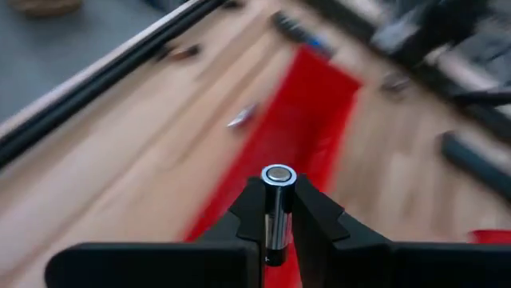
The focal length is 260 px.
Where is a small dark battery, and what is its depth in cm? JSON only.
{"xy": [277, 175], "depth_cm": 10.1}
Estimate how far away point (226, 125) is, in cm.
37.2
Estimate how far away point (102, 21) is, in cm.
140.6
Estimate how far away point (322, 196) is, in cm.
8.6
